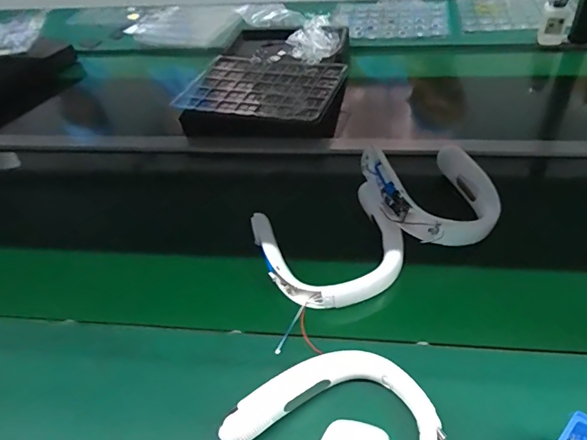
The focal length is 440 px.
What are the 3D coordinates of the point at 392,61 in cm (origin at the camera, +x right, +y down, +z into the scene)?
(29.4, -45.7, 129.2)

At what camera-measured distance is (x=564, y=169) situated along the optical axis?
3.771ft

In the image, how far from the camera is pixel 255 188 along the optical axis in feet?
6.26

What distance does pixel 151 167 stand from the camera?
5.943 ft

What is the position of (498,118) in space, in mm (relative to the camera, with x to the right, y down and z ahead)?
(824, -406, 1709)

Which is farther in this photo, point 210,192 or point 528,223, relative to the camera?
point 210,192

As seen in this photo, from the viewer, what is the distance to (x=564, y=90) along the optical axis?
46.64 inches

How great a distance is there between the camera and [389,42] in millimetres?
1237

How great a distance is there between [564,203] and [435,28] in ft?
1.99

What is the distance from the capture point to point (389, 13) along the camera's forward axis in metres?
1.32

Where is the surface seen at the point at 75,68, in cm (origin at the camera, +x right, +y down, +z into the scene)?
(-57.2, -39.8, 131.8)

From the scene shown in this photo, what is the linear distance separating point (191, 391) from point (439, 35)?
1.09m

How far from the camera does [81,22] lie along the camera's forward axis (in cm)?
143.1

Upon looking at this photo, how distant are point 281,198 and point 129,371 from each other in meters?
1.35

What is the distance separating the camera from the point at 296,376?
0.48 m

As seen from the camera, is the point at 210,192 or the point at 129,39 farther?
the point at 210,192

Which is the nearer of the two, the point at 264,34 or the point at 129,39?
the point at 264,34

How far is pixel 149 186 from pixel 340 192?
78.0cm

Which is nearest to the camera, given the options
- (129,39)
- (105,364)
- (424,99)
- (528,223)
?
(105,364)

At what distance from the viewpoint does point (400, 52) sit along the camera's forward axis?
1.26 metres

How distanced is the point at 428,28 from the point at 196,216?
126.8 centimetres

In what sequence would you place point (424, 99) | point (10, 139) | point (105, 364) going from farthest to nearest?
point (424, 99) > point (10, 139) > point (105, 364)

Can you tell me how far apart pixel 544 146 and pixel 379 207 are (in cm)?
42.0
